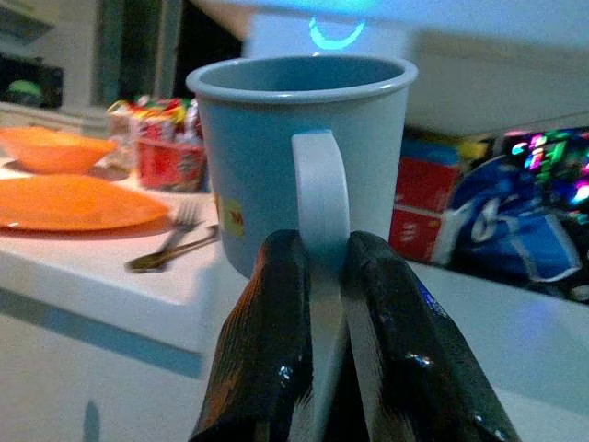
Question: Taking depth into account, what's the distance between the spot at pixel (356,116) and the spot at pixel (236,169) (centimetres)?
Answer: 4.3 centimetres

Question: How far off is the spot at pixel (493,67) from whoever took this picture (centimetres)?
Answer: 24.4 centimetres

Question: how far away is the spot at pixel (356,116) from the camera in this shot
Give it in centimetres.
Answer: 11.2 centimetres

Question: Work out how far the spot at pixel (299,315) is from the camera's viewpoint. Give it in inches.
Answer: 2.6 inches

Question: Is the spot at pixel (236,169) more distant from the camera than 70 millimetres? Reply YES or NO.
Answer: YES

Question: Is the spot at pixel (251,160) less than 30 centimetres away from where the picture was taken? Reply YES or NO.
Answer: YES

